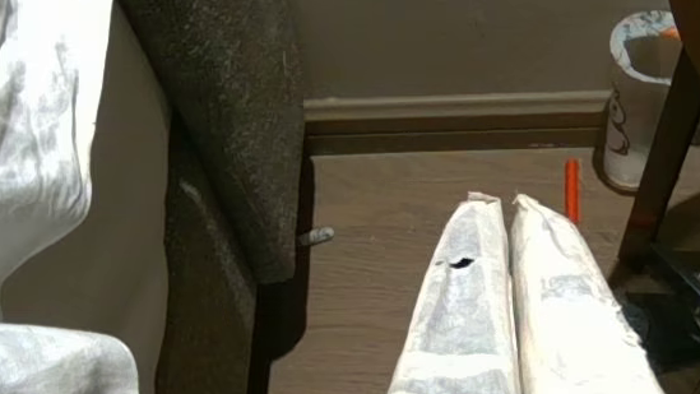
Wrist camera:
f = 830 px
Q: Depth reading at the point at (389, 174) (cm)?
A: 98.1 cm, roughly.
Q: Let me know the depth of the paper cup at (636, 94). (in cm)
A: 80.8 cm or so.
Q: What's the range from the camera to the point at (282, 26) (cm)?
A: That's 73.8 cm.
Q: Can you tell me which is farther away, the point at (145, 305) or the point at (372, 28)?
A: the point at (372, 28)
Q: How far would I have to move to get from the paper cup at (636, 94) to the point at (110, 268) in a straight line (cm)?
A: 58.9 cm
